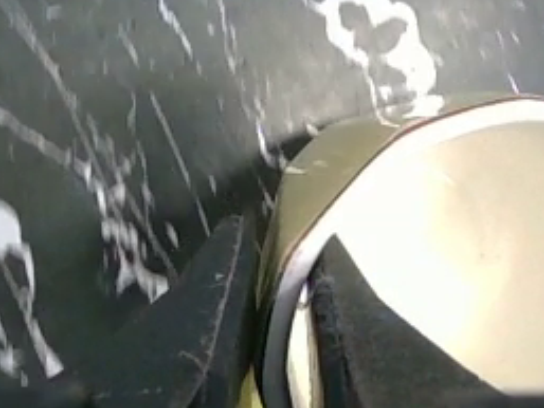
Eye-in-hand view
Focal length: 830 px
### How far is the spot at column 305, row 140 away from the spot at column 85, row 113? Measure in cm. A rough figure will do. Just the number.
6

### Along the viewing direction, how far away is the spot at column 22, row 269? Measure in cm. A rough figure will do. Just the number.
24

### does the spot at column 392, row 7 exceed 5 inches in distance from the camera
yes

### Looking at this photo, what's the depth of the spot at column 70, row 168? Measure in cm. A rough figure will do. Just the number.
24

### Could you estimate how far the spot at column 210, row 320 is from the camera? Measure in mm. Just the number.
99

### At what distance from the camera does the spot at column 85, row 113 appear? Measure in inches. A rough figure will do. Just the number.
9

